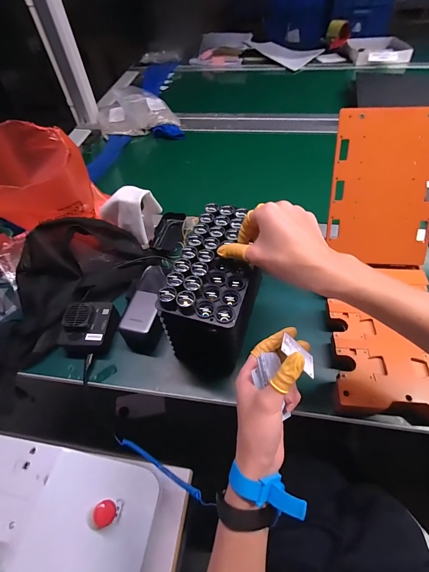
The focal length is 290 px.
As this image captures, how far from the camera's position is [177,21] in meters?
1.72

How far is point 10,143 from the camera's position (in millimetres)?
536

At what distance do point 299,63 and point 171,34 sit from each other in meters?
1.07

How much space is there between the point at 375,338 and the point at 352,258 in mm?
183

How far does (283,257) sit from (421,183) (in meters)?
0.31

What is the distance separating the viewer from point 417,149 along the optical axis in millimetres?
441

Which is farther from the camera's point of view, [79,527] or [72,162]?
[72,162]

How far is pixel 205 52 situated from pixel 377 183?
107.0 cm

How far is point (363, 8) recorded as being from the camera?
1.76 m

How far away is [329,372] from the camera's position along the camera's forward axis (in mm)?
445

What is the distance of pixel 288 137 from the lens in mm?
952

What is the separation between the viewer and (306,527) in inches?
16.17

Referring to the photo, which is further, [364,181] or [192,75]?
[192,75]

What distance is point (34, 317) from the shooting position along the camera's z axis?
46.7 cm

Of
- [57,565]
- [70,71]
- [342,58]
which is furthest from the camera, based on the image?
[342,58]

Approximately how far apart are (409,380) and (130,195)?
512mm

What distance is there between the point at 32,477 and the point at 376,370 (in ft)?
1.57

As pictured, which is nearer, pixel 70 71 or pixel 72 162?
pixel 72 162

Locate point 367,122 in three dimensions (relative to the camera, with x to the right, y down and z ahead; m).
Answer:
(0.228, -0.244, 0.438)

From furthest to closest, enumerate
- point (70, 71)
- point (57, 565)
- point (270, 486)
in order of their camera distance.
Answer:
1. point (70, 71)
2. point (57, 565)
3. point (270, 486)

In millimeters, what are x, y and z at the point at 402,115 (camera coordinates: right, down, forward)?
(277, -250, 433)

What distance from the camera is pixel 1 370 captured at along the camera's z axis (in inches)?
18.01

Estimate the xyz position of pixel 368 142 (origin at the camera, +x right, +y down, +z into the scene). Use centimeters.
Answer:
(23.3, -21.7, 44.5)
